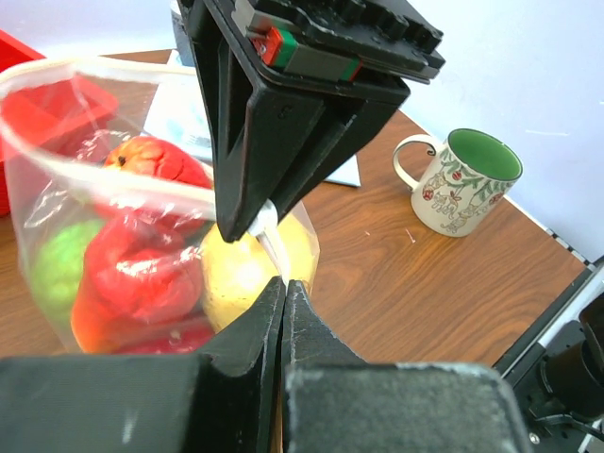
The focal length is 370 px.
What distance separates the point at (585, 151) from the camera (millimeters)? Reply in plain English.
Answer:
The camera sees the point at (585, 151) at a depth of 546 mm.
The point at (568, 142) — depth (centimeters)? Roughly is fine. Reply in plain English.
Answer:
The point at (568, 142) appears at a camera distance of 56 cm.
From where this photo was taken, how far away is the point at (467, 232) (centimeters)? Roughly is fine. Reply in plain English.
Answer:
The point at (467, 232) is at a depth of 51 cm.
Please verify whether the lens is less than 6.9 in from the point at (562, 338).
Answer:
No.
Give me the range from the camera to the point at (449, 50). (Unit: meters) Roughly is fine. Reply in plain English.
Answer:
The point at (449, 50) appears at a camera distance of 0.65 m.
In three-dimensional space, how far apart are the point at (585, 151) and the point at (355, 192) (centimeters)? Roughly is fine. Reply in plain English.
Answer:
The distance from the point at (585, 151) to the point at (355, 192) is 36 cm.
